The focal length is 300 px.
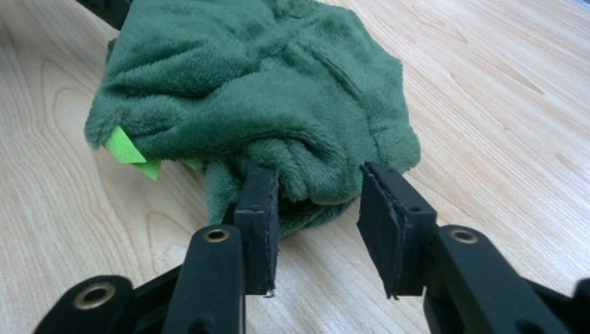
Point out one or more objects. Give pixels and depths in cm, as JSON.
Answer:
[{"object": "cloth", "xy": [265, 84], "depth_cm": 12.0}, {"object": "bright green tag", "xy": [128, 149], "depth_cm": 11.2}]

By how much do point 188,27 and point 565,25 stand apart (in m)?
0.367

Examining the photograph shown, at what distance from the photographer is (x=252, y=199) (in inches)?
2.99

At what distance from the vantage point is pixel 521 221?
0.170m

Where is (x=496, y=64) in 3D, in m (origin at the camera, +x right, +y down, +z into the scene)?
(0.167, -0.084, 0.249)

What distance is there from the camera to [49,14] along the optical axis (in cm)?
20.6

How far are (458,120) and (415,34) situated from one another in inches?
3.70

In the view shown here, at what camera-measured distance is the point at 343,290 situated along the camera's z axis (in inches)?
5.37

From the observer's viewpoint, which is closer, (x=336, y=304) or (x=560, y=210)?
(x=336, y=304)

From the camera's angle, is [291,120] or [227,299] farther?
[291,120]

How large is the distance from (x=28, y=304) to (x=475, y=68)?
0.308 metres

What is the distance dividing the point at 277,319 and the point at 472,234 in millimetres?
90

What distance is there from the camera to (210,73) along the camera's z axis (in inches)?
4.70

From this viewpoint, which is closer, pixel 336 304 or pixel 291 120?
pixel 291 120

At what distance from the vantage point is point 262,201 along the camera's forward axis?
0.247 ft

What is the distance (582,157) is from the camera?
0.205 metres

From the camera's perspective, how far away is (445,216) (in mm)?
165

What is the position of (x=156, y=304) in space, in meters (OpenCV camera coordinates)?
(-0.029, 0.028, 0.062)
